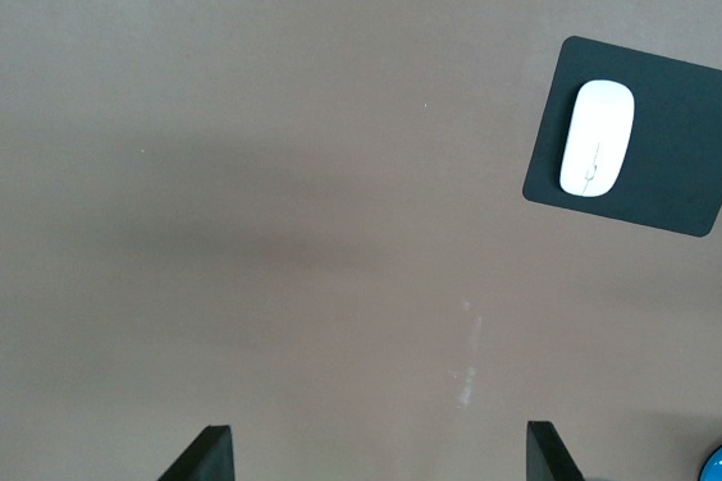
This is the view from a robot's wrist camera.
With respect to the gripper tips, the lateral displacement of the white mouse at (604,105) is 0.190 m to the right.
The camera is separated from the white mouse at (604,105) by 0.466 m.
